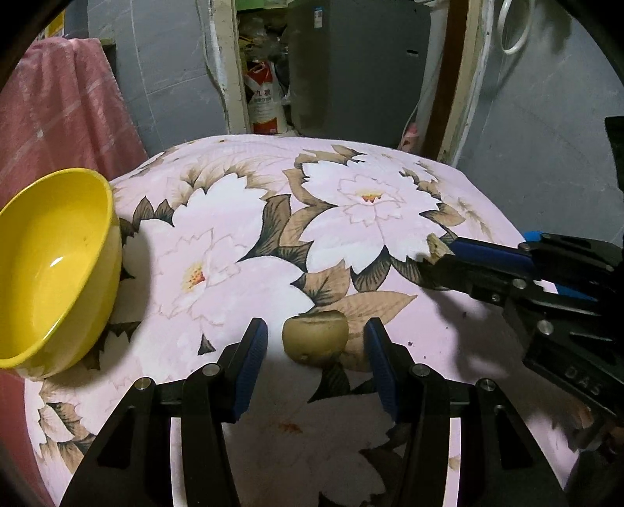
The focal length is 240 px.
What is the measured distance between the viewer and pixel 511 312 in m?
0.071

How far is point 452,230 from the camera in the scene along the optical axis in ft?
0.499

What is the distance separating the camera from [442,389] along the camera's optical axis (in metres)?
0.061

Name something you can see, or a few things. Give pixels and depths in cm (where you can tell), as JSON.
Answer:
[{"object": "rounded brown fruit scrap", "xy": [315, 341], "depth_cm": 11.2}, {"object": "yellow bowl", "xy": [51, 269]}]

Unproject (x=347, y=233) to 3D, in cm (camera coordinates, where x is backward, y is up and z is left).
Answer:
(-14.3, 1.8, -2.1)

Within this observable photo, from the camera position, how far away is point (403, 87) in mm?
798

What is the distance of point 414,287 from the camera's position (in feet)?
0.444

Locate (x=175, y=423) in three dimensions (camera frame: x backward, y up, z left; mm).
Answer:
(-82, -78, 67)

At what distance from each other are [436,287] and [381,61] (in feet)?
3.307

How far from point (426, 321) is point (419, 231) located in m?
0.060

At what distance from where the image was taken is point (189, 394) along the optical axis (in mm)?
60

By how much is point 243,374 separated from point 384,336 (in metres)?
0.061

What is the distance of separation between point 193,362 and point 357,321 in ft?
0.296

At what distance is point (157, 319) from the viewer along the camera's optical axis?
11.3cm

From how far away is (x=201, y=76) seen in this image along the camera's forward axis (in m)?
0.337

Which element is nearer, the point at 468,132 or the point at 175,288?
the point at 175,288

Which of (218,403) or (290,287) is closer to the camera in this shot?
(218,403)

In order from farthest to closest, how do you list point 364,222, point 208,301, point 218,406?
1. point 364,222
2. point 208,301
3. point 218,406
